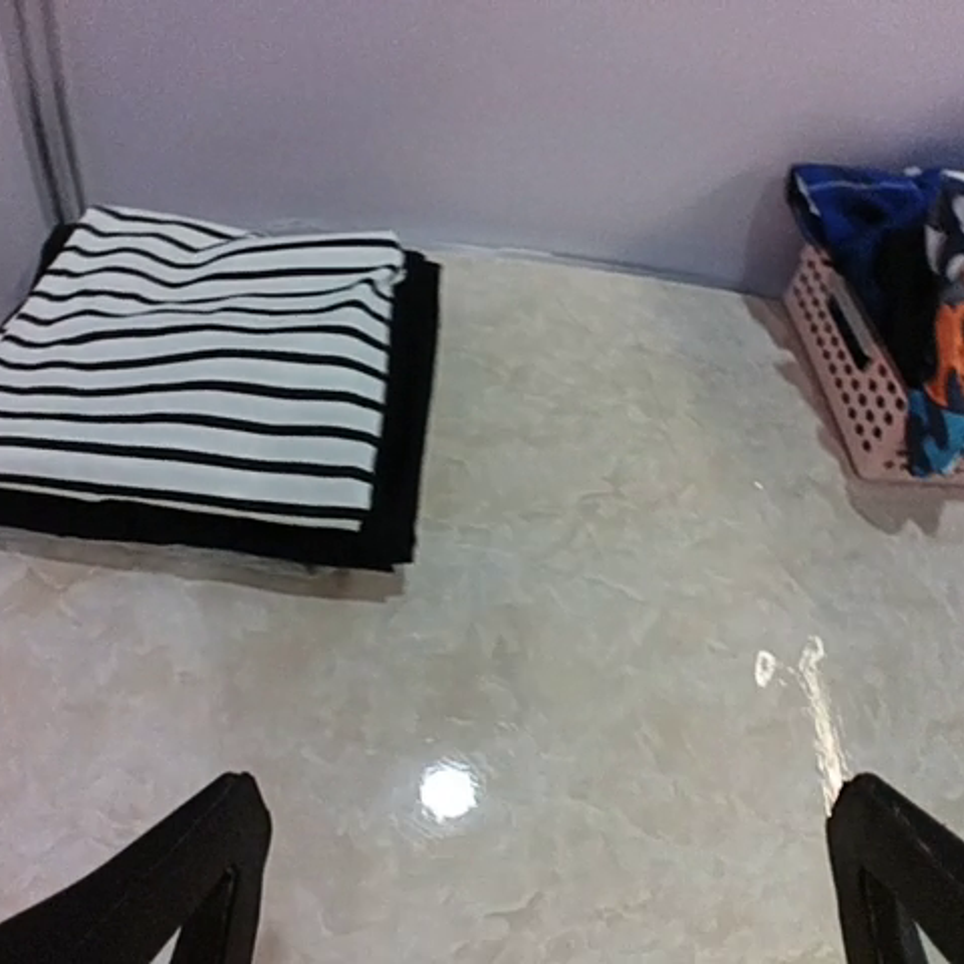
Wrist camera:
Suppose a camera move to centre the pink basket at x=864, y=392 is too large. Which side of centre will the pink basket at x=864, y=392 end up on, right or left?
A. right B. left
B
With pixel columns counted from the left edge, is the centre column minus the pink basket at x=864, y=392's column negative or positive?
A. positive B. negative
B
